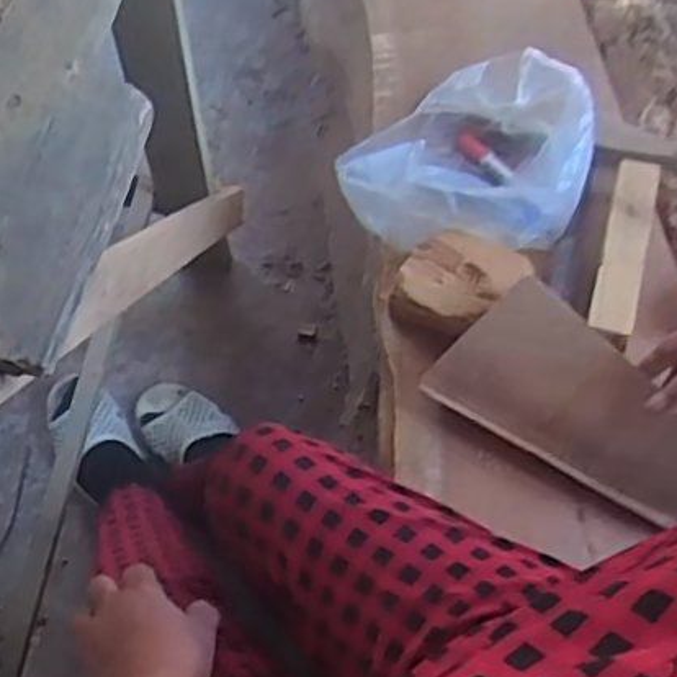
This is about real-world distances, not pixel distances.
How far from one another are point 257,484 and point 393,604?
123mm

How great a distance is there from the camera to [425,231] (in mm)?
872

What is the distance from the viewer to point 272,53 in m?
1.492

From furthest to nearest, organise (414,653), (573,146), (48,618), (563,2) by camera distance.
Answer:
(563,2), (48,618), (573,146), (414,653)

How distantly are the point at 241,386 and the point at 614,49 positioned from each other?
0.621m

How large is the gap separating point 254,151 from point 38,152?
33.49 inches

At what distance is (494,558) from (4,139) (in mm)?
394

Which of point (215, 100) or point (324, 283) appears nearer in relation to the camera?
point (324, 283)

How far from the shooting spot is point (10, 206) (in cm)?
51.5

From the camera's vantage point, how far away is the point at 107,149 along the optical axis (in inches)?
21.23

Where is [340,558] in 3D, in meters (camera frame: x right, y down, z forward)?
(0.001, 0.141, 0.582)

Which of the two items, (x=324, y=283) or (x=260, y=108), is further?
(x=260, y=108)

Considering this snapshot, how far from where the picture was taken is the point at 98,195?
52.3 cm

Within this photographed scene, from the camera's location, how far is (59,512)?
89.1 centimetres

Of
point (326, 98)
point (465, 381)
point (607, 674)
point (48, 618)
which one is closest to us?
point (607, 674)

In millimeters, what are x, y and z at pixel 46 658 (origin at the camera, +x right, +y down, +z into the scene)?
(-328, 359, 996)

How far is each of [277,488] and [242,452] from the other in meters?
0.040

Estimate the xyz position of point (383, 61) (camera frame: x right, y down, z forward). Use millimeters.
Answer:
(52, -328, 1094)

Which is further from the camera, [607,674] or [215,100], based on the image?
[215,100]

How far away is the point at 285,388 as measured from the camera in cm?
116.5

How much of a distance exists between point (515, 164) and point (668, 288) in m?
0.194

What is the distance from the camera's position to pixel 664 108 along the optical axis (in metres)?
1.060

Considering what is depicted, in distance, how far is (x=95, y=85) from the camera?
0.560 meters
